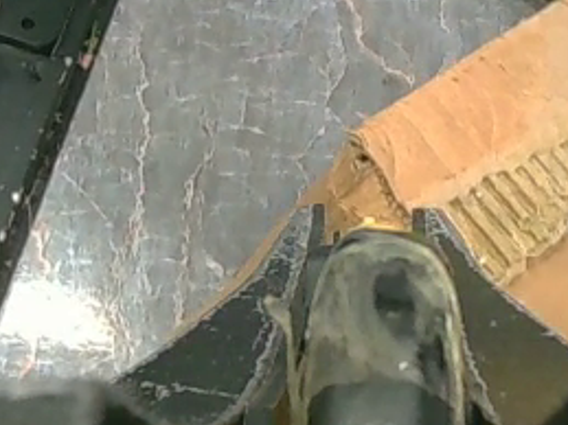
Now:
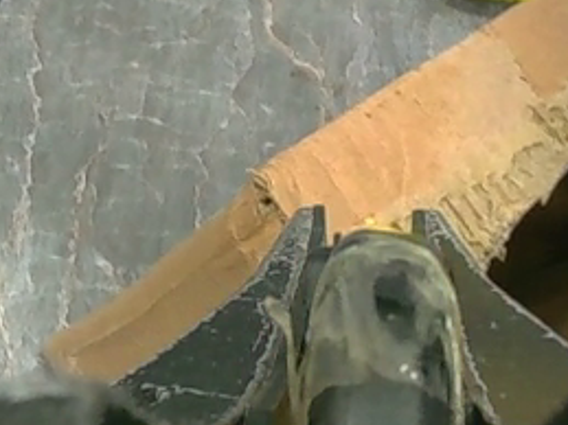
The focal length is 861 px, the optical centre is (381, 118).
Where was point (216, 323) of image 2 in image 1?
on the gripper
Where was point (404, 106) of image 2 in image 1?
[489, 70]
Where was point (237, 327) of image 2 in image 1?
on the gripper
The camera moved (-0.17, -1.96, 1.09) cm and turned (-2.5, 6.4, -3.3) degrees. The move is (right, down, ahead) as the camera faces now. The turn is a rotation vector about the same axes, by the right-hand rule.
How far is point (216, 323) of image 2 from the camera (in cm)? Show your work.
Match in image 1: it moves with the camera, so can't triangulate
Depth ≈ 9.7 cm
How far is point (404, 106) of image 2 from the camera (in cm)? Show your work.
Match in image 1: (489, 70)
Lens distortion: small
Without the rotation = (489, 70) rotated by (2.5, -6.4, 3.3) degrees = (396, 36)
Parallax in y = 36 - 106 = -70 px
Pixels from centre = 36 - 118 = -82 px
Depth = (focal length * move down - pixels from centre * move ahead) / parallax = (861 * (-1.96) - (-82) * 1.09) / (-70) = (-1687.56 - (-89.38)) / (-70) = -1598.18 / (-70) = 22.8 cm
